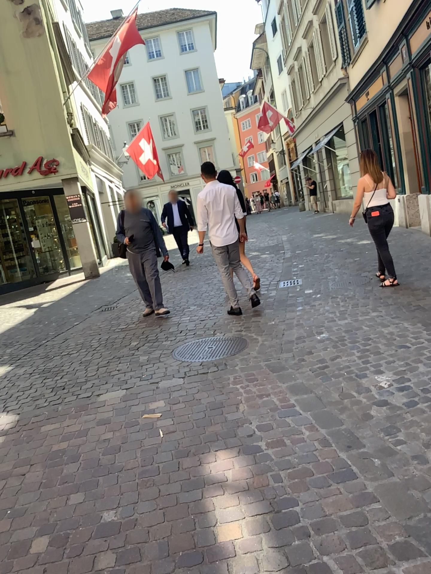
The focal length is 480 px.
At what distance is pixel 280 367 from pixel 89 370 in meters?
1.78

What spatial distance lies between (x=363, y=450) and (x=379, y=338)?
5.40 feet

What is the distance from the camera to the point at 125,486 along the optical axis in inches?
95.0

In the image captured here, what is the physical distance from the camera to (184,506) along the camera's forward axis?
7.13 ft

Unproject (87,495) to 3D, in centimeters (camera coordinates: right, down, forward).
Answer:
(-64, 104, 239)

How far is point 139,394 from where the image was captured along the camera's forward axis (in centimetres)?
360

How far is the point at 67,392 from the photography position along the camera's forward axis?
392 centimetres

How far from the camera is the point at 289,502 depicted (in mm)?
2098

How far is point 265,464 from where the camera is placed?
242 cm

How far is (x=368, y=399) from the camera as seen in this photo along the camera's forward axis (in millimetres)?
2949

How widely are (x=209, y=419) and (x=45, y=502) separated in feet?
3.42

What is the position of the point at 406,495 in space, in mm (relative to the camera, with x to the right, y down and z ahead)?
(804, 891, 2037)

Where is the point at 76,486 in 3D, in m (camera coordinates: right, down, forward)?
(-0.72, 1.04, 2.49)

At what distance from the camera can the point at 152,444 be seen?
9.21ft

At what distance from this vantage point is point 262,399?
3211mm

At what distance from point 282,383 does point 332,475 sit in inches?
47.2
